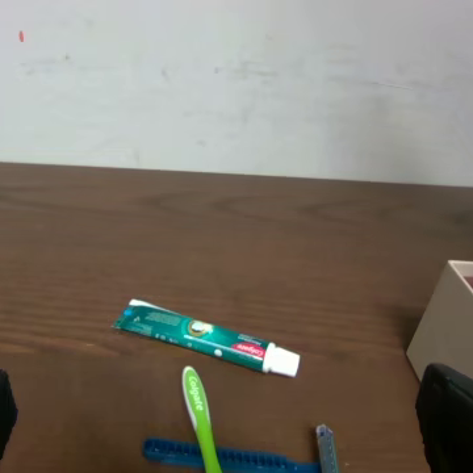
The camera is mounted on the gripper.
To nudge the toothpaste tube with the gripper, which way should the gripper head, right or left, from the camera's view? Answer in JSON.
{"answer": "left"}
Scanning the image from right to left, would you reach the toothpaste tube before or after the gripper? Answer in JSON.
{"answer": "after"}
